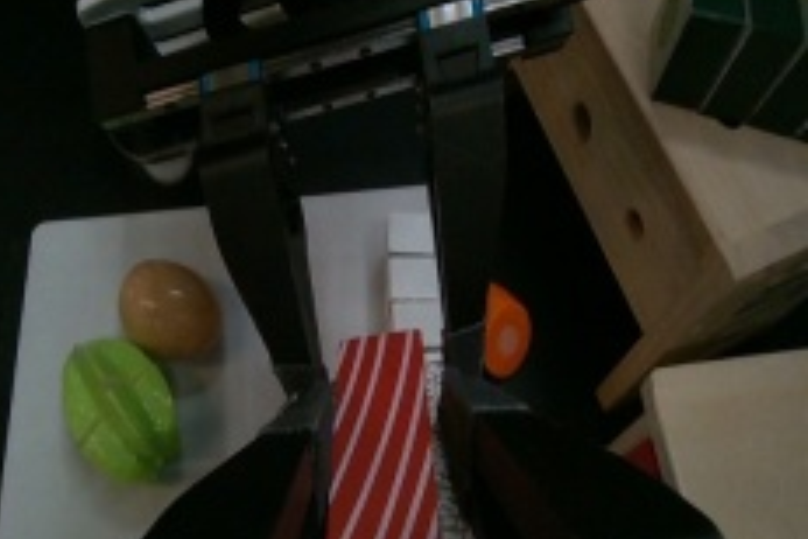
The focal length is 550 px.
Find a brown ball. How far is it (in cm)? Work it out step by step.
Location: (166, 309)
Opposite edges: (120, 309), (218, 309)
Size in pixels = 218 - 120 = 98 px
Physical size ~ 5.4 cm
Distance = focal length * physical size / size in pixels = 550 * 5.4 / 98 = 30.3 cm
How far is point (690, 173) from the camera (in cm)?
22.3
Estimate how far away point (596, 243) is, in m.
0.371
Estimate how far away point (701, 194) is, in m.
0.220
